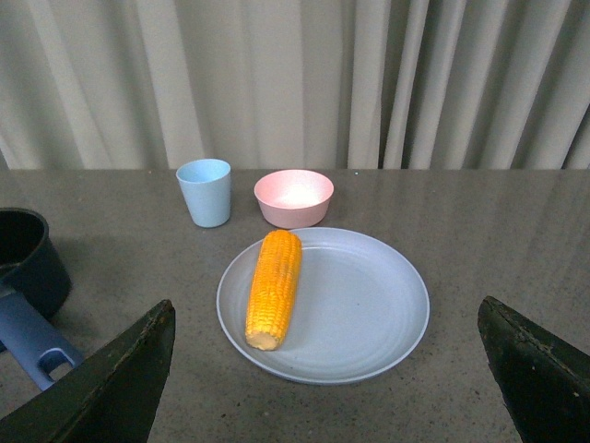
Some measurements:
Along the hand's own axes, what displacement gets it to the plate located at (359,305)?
6.3 centimeters to the right, 21.2 centimeters down, 23.4 centimeters forward
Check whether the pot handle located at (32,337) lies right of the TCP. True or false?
false
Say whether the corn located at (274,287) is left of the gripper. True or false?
true
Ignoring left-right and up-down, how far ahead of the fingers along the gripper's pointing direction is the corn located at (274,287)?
approximately 21.8 centimeters
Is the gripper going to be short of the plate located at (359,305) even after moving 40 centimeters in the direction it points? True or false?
false
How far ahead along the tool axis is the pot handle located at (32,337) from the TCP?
approximately 12.0 centimeters
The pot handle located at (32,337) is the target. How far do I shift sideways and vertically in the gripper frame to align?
20.7 centimeters to the left, 14.1 centimeters down
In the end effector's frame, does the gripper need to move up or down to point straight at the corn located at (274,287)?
down
